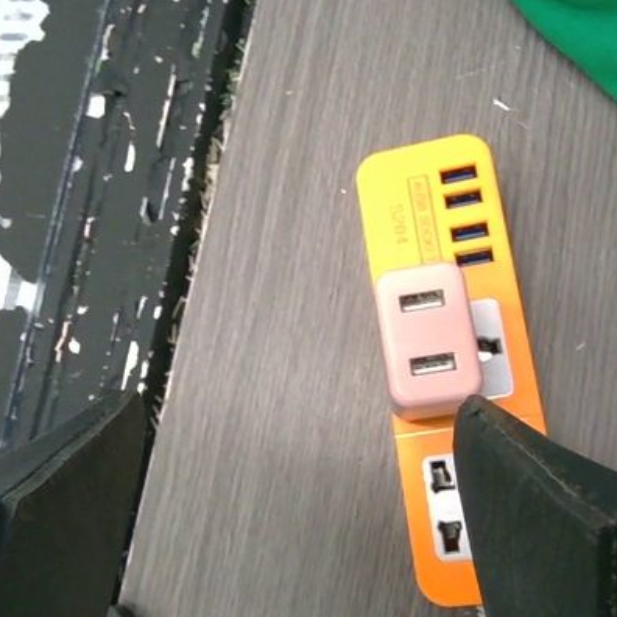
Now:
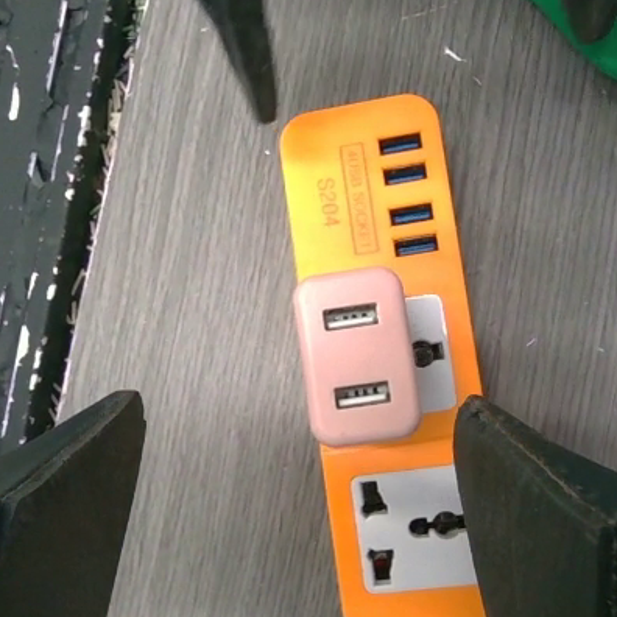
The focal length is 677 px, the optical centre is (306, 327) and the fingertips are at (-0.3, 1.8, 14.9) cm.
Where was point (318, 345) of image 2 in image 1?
[395, 324]
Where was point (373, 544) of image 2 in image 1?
[443, 517]
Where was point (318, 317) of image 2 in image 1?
[395, 301]
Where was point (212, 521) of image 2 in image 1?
[296, 510]
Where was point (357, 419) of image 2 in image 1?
[430, 384]
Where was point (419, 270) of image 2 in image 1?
[478, 278]
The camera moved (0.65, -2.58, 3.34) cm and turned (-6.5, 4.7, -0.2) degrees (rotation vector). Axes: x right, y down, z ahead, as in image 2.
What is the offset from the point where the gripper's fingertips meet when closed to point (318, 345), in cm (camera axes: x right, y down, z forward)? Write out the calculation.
Match in image 1: (395, 324)
Lens distortion: small
Corrected for the turn = (395, 324) rotated by (6.5, -4.7, 0.2) degrees = (339, 247)
Disparity in y = 247 - 345 = -98 px
Pixels from centre = 247 - 327 = -80 px
Depth = (focal length * move down - pixels from centre * move ahead) / disparity = (677 * (-2.58) - (-80) * 3.34) / (-98) = (-1746.66 - (-267.2)) / (-98) = -1479.46 / (-98) = 15.1 cm
Right of the camera = (x - centre x) * depth / focal length = (318 - 306) * 15.1 / 677 = 0.3 cm
Down from the camera = (y - centre y) * depth / focal length = (345 - 327) * 15.1 / 677 = 0.4 cm
Offset = (right, down, depth) - fingertips = (0.3, 0.4, 15.1) - (-0.3, 1.8, 14.9) = (0.6, -1.4, 0.2) cm
Would the fingertips close on that exact spot? maybe
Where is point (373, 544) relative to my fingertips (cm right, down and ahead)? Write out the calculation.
Match in image 1: (443, 517)
Lens distortion: small
Corrected for the turn = (443, 517) rotated by (6.5, -4.7, 0.2) degrees = (383, 435)
Disparity in y = 435 - 544 = -109 px
Pixels from centre = 435 - 327 = 108 px
Depth = (focal length * move down - pixels from centre * move ahead) / disparity = (677 * (-2.58) - 108 * 3.34) / (-109) = (-1746.66 - 360.72) / (-109) = -2107.38 / (-109) = 19.3 cm
Right of the camera = (x - centre x) * depth / focal length = (373 - 306) * 19.3 / 677 = 1.9 cm
Down from the camera = (y - centre y) * depth / focal length = (544 - 327) * 19.3 / 677 = 6.2 cm
Offset = (right, down, depth) - fingertips = (1.9, 6.2, 19.3) - (-0.3, 1.8, 14.9) = (2.2, 4.4, 4.4) cm
Would the fingertips close on that exact spot? no
